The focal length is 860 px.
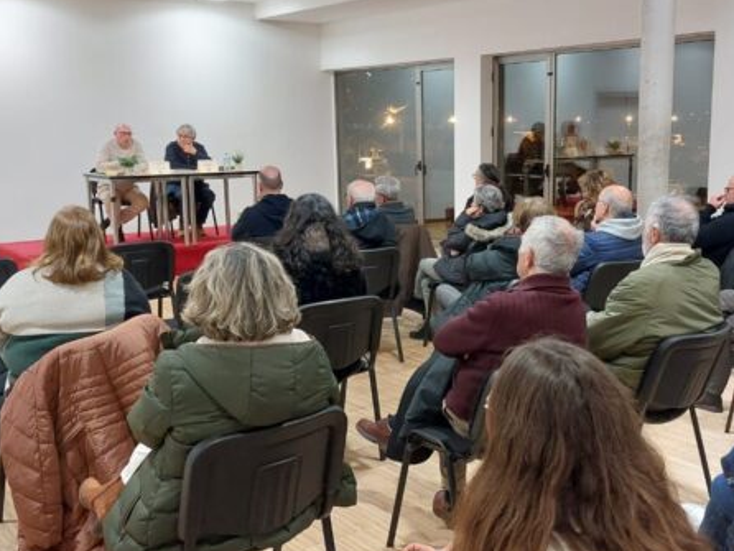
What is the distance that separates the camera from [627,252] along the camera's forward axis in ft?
14.5

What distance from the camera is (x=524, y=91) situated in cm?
924

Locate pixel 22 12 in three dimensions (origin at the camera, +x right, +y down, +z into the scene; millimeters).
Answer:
(-3747, -2873, 9662)

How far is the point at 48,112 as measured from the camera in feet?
32.7

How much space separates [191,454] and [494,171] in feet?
16.4

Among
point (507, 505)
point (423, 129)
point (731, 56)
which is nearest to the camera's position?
point (507, 505)

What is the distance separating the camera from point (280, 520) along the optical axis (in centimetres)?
228

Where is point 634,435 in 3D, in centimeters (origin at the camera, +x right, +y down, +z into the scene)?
(40, 24, 125)

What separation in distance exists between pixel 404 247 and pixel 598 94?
12.1 ft

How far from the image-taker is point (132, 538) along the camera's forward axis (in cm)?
214

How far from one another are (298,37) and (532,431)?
11.1 meters

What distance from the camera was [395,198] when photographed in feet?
20.3

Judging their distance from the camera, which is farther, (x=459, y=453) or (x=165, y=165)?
(x=165, y=165)

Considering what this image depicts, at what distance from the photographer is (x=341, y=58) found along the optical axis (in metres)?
11.6

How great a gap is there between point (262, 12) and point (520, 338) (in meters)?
9.20

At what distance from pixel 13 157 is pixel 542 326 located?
27.9ft

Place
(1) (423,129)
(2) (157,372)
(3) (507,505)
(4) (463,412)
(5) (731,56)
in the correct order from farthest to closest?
(1) (423,129), (5) (731,56), (4) (463,412), (2) (157,372), (3) (507,505)

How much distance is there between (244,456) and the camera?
6.87 ft

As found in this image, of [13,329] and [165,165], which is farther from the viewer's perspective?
[165,165]

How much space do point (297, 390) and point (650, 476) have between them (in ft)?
3.64

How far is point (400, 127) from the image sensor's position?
11132 millimetres

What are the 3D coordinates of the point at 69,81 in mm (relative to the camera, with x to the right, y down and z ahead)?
(-3367, -2210, 10040)
